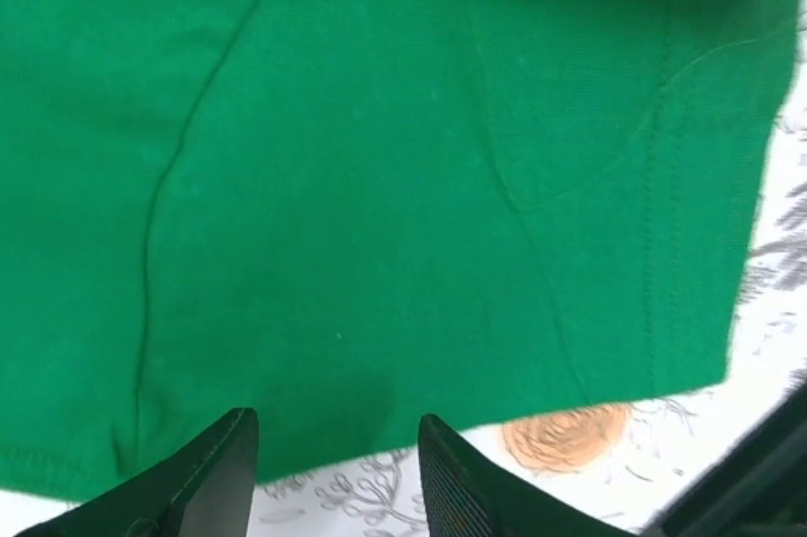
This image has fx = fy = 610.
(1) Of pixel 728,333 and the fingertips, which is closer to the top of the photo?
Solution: Pixel 728,333
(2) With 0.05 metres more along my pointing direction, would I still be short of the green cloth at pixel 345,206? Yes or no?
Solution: No
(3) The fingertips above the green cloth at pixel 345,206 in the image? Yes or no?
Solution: No
